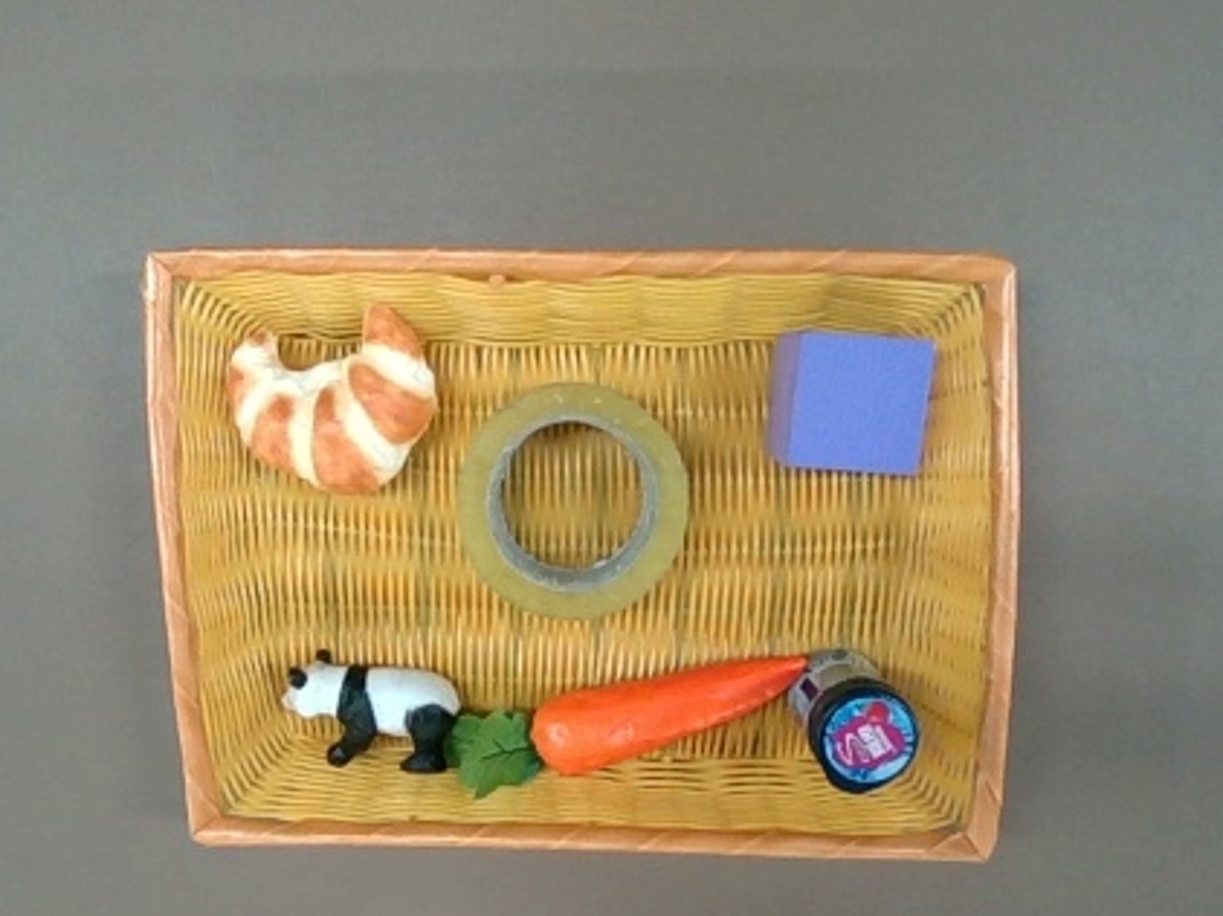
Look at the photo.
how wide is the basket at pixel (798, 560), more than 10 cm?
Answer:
Yes
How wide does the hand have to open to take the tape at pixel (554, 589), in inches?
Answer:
4.4 in
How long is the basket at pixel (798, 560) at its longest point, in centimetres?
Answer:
39.9 cm
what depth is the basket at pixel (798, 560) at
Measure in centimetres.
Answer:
58.1 cm
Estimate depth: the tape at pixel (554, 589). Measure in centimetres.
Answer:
55.6 cm
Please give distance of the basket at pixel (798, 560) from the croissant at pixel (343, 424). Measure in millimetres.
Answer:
239 mm
